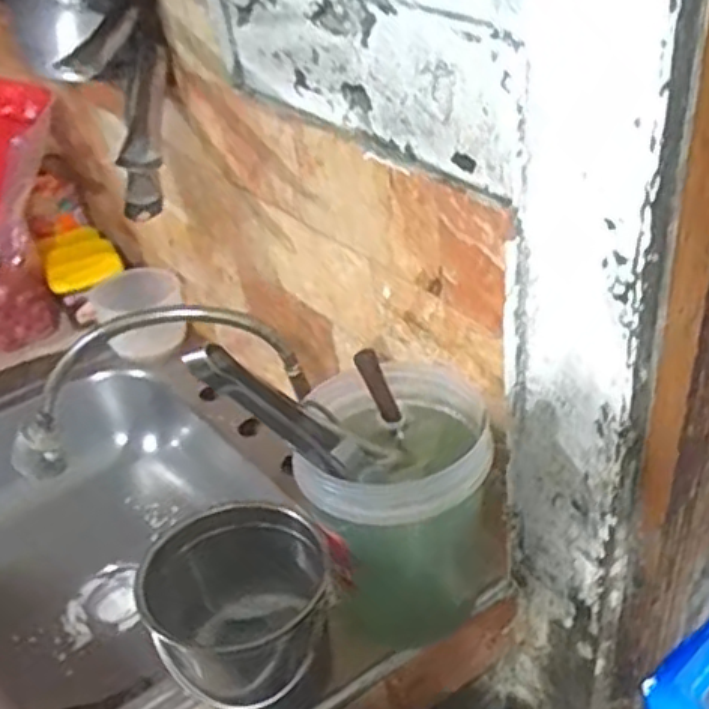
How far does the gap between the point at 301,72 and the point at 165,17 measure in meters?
0.211

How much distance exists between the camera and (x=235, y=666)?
691mm

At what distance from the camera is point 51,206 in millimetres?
1539

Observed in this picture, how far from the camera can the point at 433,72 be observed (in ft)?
2.128

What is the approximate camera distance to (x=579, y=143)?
56.7 centimetres

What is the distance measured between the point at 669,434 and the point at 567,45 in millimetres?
269

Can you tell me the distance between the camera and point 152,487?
1.331m

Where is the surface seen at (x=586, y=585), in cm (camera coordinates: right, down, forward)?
(21.6, 21.4, 73.7)

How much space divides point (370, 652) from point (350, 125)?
47.0 cm

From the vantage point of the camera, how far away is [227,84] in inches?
35.59

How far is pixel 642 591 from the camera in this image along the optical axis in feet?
2.326

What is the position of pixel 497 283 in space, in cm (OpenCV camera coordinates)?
(11.1, -5.0, 65.7)

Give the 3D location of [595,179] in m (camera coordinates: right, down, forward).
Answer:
(0.159, -0.109, 0.569)

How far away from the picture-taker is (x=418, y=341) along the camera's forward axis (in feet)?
2.626

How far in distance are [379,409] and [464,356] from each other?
0.092 metres

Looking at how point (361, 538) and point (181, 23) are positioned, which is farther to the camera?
point (181, 23)

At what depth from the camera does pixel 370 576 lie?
0.741 m

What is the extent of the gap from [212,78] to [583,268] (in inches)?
18.91

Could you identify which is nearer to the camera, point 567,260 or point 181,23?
point 567,260

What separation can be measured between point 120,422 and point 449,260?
756mm

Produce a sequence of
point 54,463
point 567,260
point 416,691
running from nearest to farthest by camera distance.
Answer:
point 567,260 < point 416,691 < point 54,463

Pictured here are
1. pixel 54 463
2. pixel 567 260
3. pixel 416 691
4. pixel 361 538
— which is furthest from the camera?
pixel 54 463

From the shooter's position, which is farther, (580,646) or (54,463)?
(54,463)
